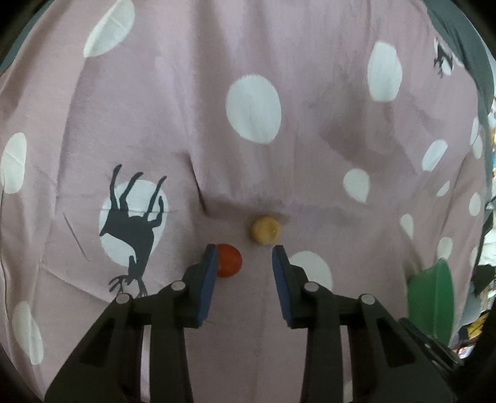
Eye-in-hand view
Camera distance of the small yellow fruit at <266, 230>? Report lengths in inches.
6.5 inches
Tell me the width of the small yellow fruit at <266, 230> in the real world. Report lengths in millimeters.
25 millimeters
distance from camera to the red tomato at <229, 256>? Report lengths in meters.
0.144 meters
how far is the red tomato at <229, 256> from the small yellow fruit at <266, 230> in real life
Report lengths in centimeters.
4.1 centimeters
